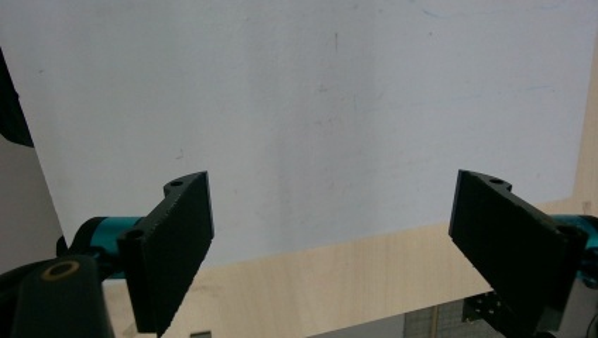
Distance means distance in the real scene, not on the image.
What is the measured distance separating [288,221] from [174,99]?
14.0 cm

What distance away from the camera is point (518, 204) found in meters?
0.075

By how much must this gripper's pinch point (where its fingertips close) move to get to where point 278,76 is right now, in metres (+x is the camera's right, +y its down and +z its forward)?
(-0.025, -0.081, 0.135)

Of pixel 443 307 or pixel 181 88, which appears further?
pixel 443 307

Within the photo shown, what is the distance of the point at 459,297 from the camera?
0.365m

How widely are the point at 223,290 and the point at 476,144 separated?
0.941ft

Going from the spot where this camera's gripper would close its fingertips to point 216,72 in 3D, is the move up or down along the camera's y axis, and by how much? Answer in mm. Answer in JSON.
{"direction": "up", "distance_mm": 81}

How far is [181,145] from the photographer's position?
244 millimetres

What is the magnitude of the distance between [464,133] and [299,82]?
6.61 inches

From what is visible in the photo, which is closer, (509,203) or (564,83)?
(509,203)

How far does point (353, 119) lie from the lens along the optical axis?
0.267 meters

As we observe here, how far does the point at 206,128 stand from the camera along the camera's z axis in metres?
0.245

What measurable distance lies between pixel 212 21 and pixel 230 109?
0.065 meters

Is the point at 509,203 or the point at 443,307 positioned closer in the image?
the point at 509,203

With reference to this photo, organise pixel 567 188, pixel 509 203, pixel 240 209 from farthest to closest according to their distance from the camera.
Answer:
pixel 567 188 > pixel 240 209 > pixel 509 203

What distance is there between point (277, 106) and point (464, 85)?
0.175 metres

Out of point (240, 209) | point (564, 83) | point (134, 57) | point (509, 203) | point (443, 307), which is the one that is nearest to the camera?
point (509, 203)

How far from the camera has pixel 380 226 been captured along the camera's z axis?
0.298 metres

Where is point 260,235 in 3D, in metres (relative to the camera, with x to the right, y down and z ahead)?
(-0.034, 0.061, 0.276)

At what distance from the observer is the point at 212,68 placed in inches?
9.29

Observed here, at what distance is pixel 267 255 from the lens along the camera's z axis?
0.282 metres

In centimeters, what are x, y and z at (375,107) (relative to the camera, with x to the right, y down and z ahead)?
(6.8, -5.4, 26.9)

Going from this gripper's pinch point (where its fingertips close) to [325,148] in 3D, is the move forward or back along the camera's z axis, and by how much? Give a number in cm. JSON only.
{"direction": "forward", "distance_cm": 15.6}

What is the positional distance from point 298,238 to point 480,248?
206 millimetres

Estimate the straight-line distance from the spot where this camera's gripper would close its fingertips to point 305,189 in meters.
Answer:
0.162

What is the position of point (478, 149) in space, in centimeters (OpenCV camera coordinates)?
(17.8, -1.8, 30.0)

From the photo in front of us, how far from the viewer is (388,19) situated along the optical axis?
0.254m
